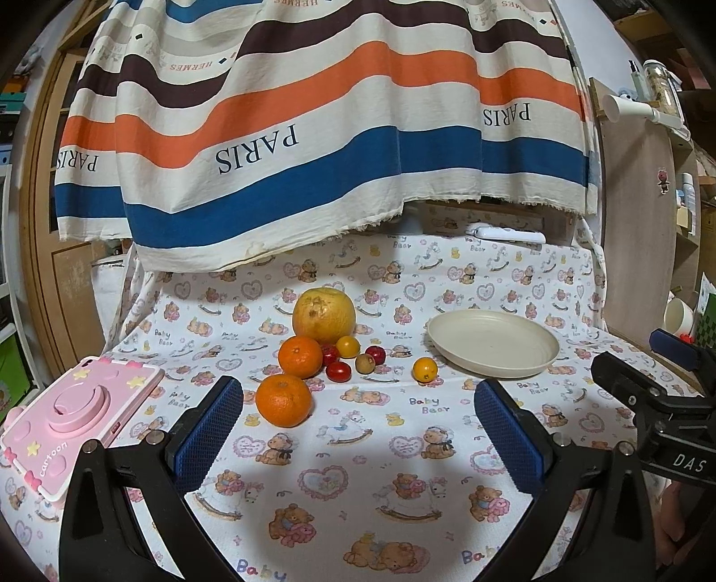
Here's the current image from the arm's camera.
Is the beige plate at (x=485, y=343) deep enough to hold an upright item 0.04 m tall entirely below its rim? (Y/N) N
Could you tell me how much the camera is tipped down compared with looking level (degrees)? 16
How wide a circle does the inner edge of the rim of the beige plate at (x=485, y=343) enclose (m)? 0.18
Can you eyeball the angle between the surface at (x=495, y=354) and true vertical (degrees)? 89
